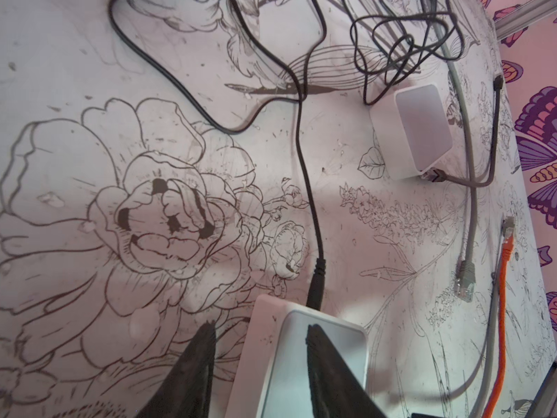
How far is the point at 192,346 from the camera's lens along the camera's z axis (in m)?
0.079

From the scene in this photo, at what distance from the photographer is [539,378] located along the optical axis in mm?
422

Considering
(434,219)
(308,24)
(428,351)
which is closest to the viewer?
(308,24)

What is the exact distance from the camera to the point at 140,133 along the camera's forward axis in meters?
0.098

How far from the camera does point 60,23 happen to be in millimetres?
85

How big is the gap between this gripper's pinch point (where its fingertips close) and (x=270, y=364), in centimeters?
1.3

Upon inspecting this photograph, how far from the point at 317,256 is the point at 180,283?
0.281ft

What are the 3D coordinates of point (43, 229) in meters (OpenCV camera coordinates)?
(-0.083, 0.007, 0.076)

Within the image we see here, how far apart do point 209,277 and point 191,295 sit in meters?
0.011

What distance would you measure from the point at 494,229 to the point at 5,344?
52.9 cm

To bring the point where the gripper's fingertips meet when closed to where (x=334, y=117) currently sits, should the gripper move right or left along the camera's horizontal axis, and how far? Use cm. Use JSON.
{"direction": "right", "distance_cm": 5.0}

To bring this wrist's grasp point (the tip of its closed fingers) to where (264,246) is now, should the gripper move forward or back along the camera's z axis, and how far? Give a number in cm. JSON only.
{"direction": "forward", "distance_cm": 3.6}

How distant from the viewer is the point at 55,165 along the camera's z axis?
80mm

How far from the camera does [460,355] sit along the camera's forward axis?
10.31 inches

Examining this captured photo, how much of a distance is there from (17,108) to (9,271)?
53mm

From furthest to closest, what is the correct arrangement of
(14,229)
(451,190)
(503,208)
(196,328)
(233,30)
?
(503,208) → (451,190) → (233,30) → (196,328) → (14,229)

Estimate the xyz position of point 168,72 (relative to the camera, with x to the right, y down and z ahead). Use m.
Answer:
(-0.054, -0.062, 0.109)

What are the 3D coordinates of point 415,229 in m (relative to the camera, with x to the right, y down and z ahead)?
(0.131, 0.018, 0.237)

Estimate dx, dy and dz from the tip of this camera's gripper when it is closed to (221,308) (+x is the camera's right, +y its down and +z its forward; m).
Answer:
(-0.020, -0.004, 0.017)

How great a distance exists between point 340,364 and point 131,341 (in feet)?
0.256

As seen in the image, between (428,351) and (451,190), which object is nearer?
(428,351)

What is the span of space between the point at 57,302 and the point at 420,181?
293 millimetres

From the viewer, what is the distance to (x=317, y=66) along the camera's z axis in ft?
0.579

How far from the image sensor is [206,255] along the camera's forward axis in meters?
0.110

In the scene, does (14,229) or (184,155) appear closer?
(14,229)

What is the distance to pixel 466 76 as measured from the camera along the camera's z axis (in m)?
0.406

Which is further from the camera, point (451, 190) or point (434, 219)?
point (451, 190)
